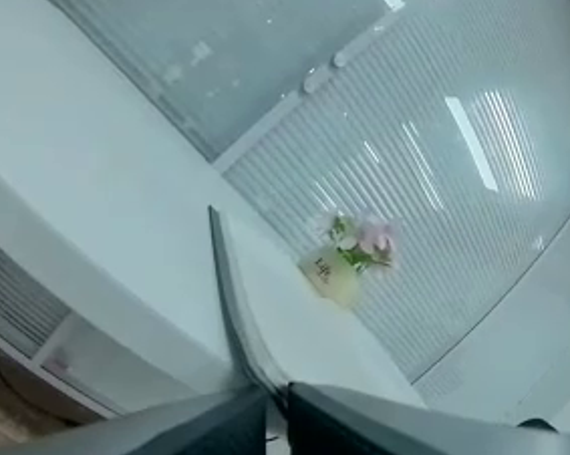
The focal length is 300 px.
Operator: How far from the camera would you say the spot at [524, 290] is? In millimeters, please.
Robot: 1066
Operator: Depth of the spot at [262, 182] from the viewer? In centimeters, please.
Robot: 71.5
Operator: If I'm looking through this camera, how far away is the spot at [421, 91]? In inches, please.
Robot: 29.1
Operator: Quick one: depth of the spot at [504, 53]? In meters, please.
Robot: 0.758
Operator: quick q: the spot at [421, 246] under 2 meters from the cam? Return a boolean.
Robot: true
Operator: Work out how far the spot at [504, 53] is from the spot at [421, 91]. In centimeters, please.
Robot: 36.4
